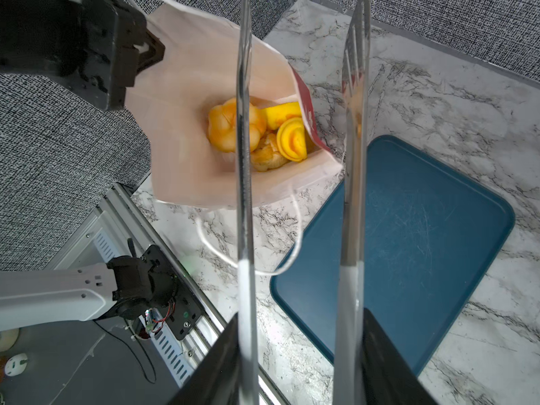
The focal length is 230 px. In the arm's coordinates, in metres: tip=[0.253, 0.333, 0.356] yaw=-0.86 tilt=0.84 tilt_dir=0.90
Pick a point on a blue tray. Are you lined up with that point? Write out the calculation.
Blue tray: at (438, 224)
Spot straight below the gripper: (340, 297)
Gap right in the picture ~ 0.178 m
Gap up in the picture ~ 0.115 m
Picture right, in the arm's axes = (cos(yaw), sin(yaw)) = (cos(-0.86), sin(-0.86)) = (0.652, -0.758)
Picture up, in the arm's axes = (-sin(yaw), cos(yaw)) = (0.758, 0.652)
Move = gap right * picture right + gap up * picture up = 0.178 * (0.652, -0.758) + 0.115 * (0.758, 0.652) = (0.203, -0.060) m
Goal = tip + move = (0.253, 0.333) + (0.203, -0.060) = (0.456, 0.273) m
Distance to move = sqrt(0.203**2 + (-0.060)**2) = 0.212 m
Lined up (within 0.02 m)? 0.212 >= 0.02, so no
